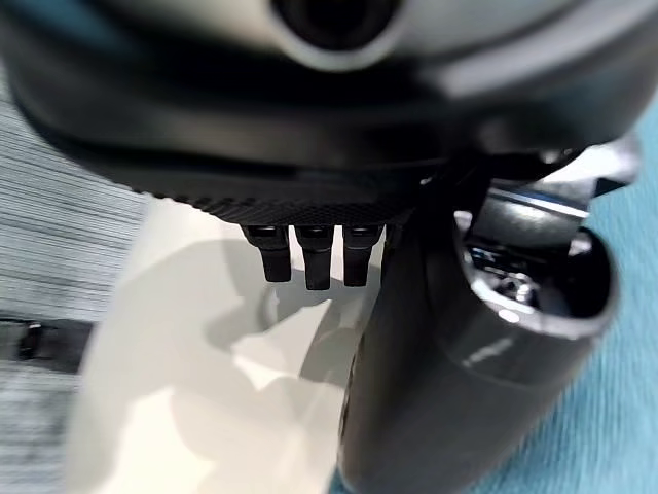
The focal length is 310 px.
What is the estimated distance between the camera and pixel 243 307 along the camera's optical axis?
0.208m

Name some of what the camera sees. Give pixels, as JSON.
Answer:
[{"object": "blue cushion", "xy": [617, 412]}]

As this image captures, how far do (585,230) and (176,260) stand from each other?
0.217m

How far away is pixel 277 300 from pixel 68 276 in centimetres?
65.9

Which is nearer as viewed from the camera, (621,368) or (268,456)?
(621,368)

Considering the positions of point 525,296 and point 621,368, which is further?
point 621,368

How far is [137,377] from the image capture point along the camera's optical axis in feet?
0.639

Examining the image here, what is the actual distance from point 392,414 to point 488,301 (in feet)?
0.156

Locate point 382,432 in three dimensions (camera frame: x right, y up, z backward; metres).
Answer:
(0.011, -0.051, -0.092)

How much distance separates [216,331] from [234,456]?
7.8cm

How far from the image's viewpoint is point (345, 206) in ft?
0.273

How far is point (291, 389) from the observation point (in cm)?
21.3

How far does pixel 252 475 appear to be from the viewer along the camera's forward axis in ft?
0.650

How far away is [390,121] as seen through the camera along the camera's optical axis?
2.04 inches

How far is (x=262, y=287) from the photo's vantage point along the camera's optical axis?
214mm

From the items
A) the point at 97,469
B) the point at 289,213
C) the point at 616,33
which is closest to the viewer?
the point at 616,33

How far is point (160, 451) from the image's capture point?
187 millimetres

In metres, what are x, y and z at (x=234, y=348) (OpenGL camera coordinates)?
(-0.071, -0.058, -0.203)
